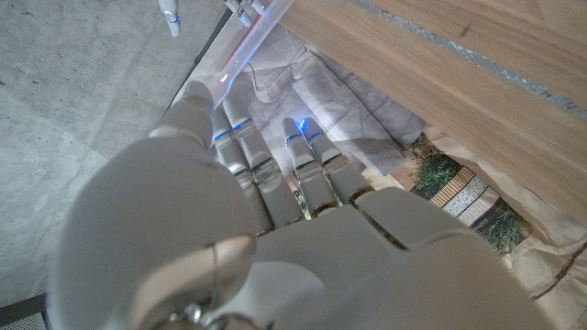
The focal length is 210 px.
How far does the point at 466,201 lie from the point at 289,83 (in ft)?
1.78

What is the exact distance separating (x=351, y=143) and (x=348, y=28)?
0.870ft

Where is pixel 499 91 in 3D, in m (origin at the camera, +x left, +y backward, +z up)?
(-0.288, -0.281, 0.099)

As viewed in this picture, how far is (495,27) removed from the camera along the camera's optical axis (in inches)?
8.60

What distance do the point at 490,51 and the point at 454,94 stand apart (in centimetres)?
11.8

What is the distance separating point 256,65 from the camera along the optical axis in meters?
0.71

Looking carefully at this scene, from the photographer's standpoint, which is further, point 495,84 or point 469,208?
point 469,208

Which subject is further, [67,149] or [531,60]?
[67,149]

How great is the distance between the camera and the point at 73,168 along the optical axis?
757 mm

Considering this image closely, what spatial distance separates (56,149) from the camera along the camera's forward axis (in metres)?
0.68

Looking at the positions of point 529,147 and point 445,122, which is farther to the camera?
point 445,122

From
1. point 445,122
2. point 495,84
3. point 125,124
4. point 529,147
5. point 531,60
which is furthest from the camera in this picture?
point 125,124

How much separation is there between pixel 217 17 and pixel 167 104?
379mm

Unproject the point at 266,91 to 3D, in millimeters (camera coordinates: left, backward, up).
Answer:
(74, -679, 238)

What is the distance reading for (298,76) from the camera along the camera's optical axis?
64.3 cm

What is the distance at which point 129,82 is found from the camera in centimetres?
71.3

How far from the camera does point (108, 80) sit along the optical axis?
0.67 m

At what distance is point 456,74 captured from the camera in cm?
31.3

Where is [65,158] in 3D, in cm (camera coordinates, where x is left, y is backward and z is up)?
(77.7, -71.6, 3.7)

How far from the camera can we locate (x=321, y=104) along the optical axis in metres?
0.61

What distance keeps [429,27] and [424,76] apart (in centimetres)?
11.2

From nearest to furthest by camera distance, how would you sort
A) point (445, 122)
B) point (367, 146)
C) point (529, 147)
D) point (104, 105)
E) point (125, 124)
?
point (529, 147), point (445, 122), point (367, 146), point (104, 105), point (125, 124)

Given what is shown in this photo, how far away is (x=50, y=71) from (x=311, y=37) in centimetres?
72.0
